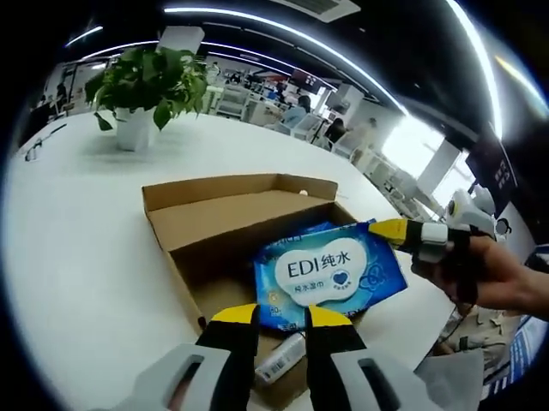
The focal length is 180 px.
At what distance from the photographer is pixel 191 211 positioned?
0.24m

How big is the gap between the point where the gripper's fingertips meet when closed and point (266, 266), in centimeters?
7.5

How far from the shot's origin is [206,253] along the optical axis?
17.7 centimetres

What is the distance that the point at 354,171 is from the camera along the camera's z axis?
1.03 metres

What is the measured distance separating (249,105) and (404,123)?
166.73 inches

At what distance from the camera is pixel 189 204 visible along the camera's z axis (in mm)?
271

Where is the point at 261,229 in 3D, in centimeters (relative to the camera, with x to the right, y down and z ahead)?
(-2.6, 0.8, 21.5)

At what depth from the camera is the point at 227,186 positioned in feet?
1.02

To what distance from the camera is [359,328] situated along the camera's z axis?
0.25 metres

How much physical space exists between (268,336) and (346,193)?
60.2 centimetres

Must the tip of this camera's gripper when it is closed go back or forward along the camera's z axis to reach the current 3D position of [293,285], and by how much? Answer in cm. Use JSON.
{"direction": "forward", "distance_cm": 5.8}

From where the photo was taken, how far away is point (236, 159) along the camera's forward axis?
19.58 inches

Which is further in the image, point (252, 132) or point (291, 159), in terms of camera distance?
point (252, 132)

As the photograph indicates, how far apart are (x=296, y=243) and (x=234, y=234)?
0.231 feet

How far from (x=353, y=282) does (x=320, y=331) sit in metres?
0.12

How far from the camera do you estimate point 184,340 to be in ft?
0.48

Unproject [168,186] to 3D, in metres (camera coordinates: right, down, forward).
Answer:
(-0.178, -0.057, 0.236)

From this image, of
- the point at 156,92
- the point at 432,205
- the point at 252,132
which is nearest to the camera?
the point at 156,92

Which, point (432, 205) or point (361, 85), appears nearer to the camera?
point (432, 205)

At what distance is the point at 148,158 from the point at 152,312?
0.37 m

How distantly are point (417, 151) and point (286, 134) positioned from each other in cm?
371.1

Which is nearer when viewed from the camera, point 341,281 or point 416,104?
point 341,281

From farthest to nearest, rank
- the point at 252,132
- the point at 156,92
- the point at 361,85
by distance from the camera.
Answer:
the point at 361,85, the point at 252,132, the point at 156,92

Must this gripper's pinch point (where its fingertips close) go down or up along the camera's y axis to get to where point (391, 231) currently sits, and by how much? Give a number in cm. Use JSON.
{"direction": "up", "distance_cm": 4.1}

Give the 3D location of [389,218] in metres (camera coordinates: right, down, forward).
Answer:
(0.464, -0.018, 0.694)

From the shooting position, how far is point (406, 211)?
241.5 centimetres

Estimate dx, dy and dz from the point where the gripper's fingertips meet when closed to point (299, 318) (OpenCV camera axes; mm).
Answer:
(20, 46, 40)
